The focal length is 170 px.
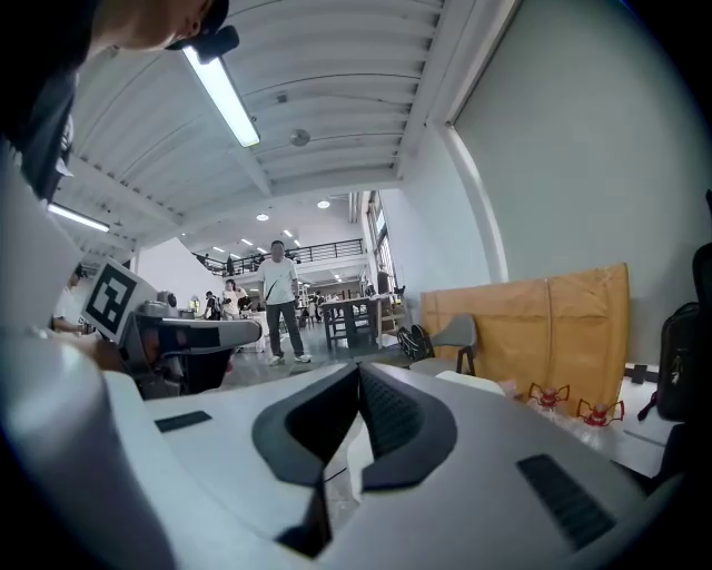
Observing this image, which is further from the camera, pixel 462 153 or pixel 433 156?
pixel 433 156

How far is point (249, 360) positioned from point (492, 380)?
333.5 centimetres

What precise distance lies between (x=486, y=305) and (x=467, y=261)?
0.413m

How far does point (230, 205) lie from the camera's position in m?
2.110

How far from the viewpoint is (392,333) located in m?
3.202

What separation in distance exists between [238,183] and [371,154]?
1931mm

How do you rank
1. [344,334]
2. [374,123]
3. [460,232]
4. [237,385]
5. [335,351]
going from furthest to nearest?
[344,334]
[335,351]
[237,385]
[374,123]
[460,232]

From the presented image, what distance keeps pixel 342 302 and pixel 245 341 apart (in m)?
2.585

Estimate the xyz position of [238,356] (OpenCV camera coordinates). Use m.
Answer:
(-2.254, 1.461, 2.599)

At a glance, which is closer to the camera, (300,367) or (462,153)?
(462,153)

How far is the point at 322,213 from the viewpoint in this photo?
14.258 ft

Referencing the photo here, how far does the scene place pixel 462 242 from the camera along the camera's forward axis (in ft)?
4.317

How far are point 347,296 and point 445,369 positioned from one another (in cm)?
223.6

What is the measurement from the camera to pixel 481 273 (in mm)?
1137

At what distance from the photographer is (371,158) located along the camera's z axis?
209.2 cm

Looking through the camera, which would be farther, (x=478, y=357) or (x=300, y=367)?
(x=300, y=367)

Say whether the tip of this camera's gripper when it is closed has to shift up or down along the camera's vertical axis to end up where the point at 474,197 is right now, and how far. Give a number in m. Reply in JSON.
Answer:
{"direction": "up", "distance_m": 0.710}

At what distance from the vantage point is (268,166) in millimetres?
1821

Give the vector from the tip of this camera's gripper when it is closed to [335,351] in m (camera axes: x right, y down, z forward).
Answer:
(-0.360, 1.080, 2.395)

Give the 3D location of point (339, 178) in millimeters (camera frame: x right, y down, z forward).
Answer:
(-278, -1468, 2245)

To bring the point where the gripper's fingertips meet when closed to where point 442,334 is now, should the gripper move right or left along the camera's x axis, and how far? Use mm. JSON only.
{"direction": "right", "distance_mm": 764}

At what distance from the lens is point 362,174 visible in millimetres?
2272

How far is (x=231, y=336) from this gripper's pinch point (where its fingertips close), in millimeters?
131

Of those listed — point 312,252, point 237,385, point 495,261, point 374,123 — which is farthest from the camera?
point 312,252

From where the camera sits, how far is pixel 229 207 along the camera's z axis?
2109 millimetres

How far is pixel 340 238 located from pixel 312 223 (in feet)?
2.951

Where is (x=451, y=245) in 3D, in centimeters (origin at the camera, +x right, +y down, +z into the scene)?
(88.6, -32.2, 148.5)
